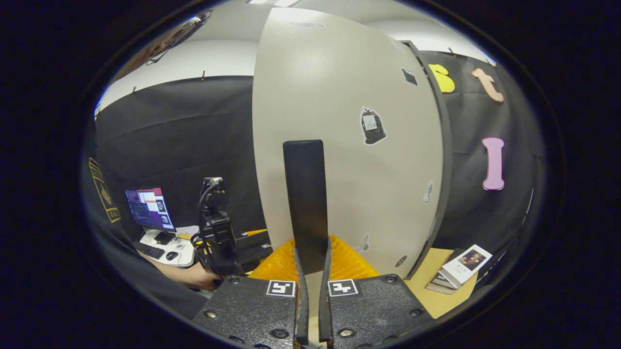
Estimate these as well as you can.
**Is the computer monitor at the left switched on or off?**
Switched on

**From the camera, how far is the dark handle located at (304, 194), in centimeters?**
11.7

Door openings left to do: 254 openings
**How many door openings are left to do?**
254 openings

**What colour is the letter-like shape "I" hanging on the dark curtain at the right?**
The "I" shape is pink.

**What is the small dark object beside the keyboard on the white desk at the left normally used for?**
Moving a computer's pointer

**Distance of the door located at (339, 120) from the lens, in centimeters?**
13.8

